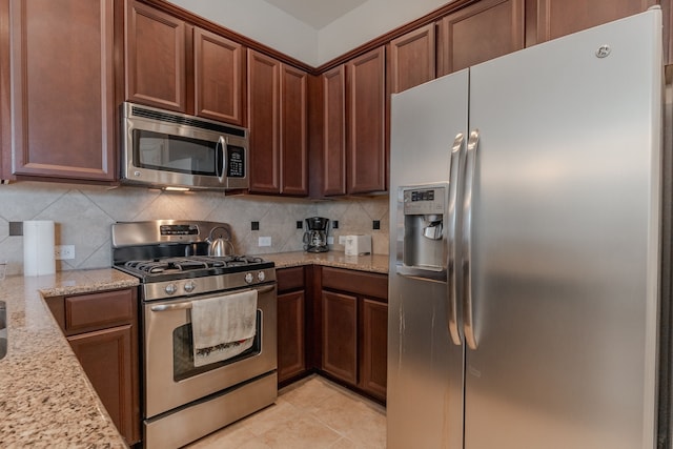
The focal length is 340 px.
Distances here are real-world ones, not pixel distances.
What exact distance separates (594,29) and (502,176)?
1.65 ft

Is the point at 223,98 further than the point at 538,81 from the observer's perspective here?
Yes

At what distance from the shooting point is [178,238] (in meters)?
2.36

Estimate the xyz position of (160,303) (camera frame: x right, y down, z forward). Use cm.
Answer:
(-88, 39, 169)

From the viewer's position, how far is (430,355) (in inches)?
55.7

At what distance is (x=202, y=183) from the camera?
218 cm

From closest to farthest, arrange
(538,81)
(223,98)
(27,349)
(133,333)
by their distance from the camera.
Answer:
(27,349)
(538,81)
(133,333)
(223,98)

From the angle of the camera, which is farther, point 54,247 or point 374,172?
point 374,172

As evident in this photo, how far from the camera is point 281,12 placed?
118 inches

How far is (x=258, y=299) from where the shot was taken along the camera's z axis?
6.76 feet

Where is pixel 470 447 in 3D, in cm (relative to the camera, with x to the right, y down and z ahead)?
(51, 85, 128)

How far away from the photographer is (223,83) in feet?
7.57

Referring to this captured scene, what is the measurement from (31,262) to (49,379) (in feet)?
5.17

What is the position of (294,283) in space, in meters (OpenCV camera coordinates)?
(-0.29, 0.41, 2.38)

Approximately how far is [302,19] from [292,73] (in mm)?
795

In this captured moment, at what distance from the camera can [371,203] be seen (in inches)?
111

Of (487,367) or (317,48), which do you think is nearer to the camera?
(487,367)

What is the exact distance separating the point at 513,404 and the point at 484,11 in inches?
76.8

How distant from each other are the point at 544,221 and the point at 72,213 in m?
2.43

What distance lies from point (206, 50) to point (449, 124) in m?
1.73

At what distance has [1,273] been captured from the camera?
1.56 m

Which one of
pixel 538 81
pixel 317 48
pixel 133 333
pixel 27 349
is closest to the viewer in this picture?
pixel 27 349

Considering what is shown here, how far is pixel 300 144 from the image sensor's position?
2.76 meters
